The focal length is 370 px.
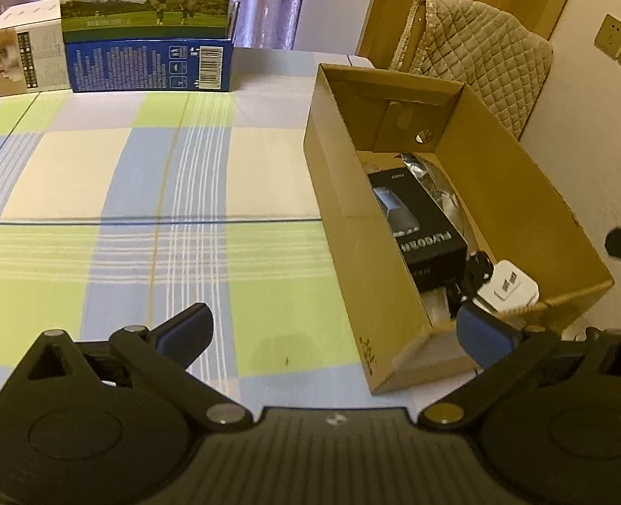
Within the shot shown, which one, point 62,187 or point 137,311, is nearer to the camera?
point 137,311

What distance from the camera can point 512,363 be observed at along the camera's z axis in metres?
0.075

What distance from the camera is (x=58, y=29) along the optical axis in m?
0.403

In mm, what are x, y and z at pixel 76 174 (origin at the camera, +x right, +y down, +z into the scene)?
(-298, -90, 399)

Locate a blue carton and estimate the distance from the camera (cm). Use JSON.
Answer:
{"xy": [146, 66], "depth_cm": 48.9}

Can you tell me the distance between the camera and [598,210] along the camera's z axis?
2.182 feet

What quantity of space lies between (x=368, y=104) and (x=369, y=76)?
0.138 ft

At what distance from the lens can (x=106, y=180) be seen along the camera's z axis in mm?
404

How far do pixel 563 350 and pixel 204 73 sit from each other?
1.915 feet

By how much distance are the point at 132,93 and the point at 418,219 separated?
490mm

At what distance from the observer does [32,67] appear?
1.436 ft

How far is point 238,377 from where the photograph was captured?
302 mm

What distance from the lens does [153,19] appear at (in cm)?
43.3

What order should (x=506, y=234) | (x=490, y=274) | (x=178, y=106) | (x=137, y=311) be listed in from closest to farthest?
(x=137, y=311), (x=490, y=274), (x=506, y=234), (x=178, y=106)

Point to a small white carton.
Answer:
[21,45]

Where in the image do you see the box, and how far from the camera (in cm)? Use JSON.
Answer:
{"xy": [346, 249], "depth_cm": 34.5}

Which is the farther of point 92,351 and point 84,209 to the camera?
point 84,209

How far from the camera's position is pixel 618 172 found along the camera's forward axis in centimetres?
59.4

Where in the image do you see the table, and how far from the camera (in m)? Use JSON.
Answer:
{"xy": [96, 179], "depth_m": 0.401}

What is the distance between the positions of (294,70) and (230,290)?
47.3 cm

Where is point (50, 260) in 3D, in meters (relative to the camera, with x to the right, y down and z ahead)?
(-0.277, 0.016, 0.327)
